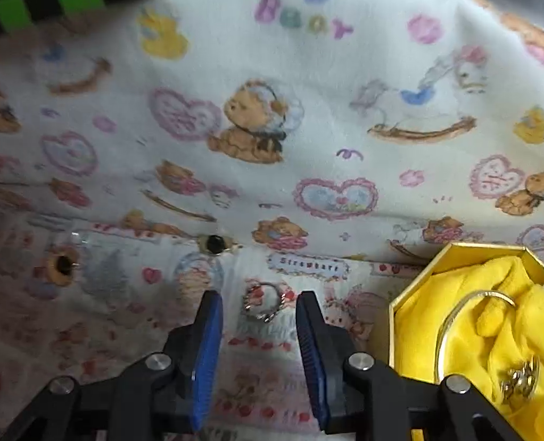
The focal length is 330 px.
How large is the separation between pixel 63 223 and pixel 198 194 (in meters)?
0.11

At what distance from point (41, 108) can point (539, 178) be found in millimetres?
224

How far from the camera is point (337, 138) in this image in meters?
0.11

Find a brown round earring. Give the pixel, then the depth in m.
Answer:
[62, 266], 0.168 m

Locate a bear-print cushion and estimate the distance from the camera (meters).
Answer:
(315, 98), 0.100 meters

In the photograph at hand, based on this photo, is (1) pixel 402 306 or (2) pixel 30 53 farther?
(1) pixel 402 306

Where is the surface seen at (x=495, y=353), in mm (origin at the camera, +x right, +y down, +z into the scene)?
(113, 67, 126)

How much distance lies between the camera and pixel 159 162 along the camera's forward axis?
138mm

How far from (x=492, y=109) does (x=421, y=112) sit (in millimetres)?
27

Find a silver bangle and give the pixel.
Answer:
[442,336]

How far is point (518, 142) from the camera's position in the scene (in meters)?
0.10

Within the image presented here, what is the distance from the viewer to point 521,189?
11.7cm

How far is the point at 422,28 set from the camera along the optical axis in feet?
0.24

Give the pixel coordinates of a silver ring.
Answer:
(261, 315)

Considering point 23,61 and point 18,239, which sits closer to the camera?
point 23,61

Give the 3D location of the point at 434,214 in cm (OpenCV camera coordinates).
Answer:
(7.6, -0.3, 13.9)

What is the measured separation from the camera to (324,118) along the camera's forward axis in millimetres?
106

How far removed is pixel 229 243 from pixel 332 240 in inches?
2.22

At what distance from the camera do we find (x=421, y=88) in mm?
90

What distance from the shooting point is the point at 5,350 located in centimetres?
13.2

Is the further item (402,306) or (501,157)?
(402,306)
